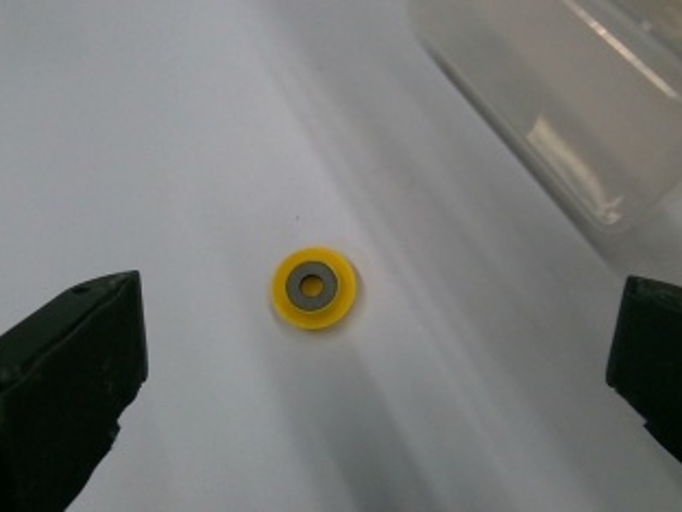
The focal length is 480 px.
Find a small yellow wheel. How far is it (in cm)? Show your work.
Pixel: (314, 284)
Opposite edges: (273, 288), (356, 288)
Apparent span = 356 − 273 = 83 px
Physical span ≈ 2.9 cm
Distance from the camera = focal length × physical span / apparent span = 480 × 2.9 / 83 = 16.8 cm
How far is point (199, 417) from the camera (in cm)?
15.9
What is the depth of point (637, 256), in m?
0.160
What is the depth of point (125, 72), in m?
0.222
